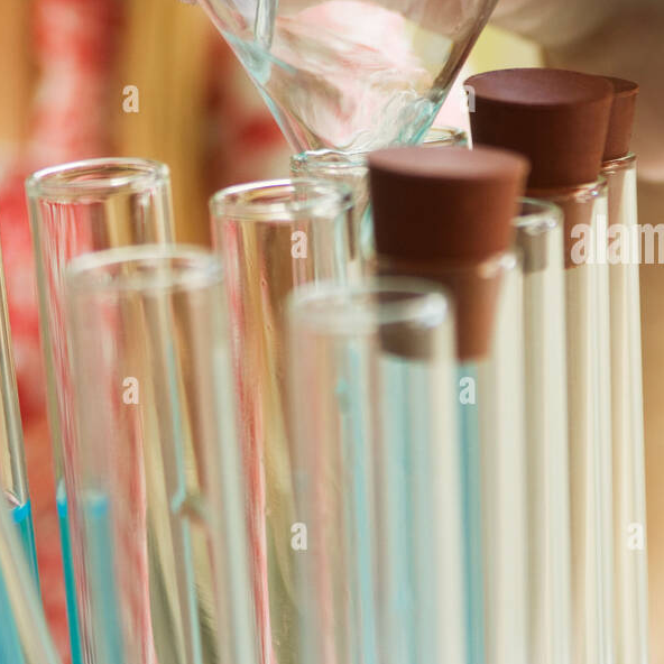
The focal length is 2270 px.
To grasp the brown rubber stopper at 449,226, the gripper must open about 1.8 centimetres.
Lengthwise, the brown rubber stopper at 449,226 comes in at around 2.6 centimetres.
Seen from the camera, the test tube at 581,197 lies at a depth of 30.0 centimetres.
The depth of the brown rubber stopper at 449,226 is 27.0 centimetres.
